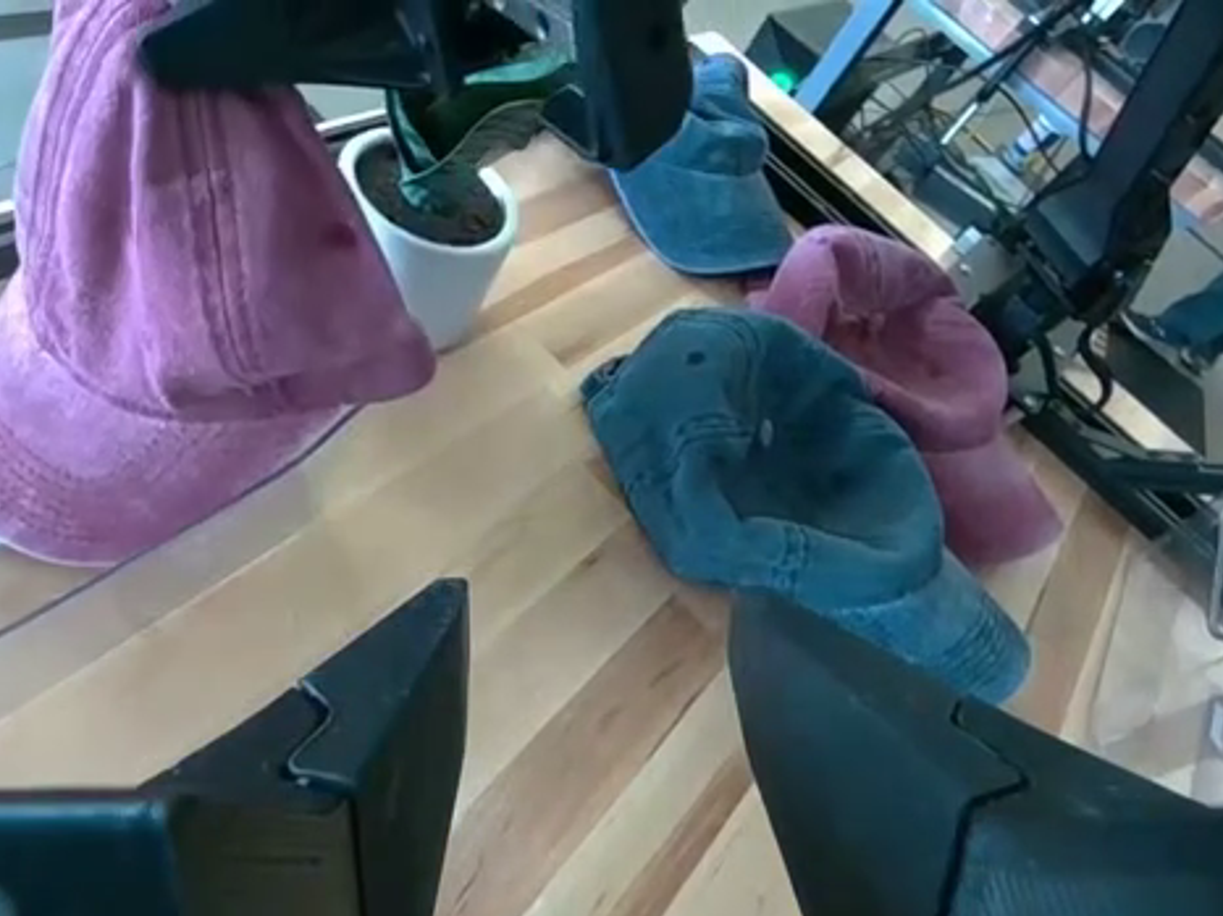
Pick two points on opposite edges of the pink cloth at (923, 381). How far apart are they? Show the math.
Real size ~ 25.8 cm
Opposite edges: (806, 234), (1050, 539)
Size in the image = sqrt((1050 - 806)**2 + (539 - 234)**2) = 391 px
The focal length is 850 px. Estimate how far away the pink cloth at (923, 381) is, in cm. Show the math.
Depth = focal length * real size / size in the image = 850 * 25.8 / 391 = 56.1 cm
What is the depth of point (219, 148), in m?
0.227
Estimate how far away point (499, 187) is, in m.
0.456
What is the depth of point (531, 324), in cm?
52.0
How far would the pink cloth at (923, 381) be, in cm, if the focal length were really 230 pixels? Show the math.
Depth = focal length * real size / size in the image = 230 * 25.8 / 391 = 15.2 cm
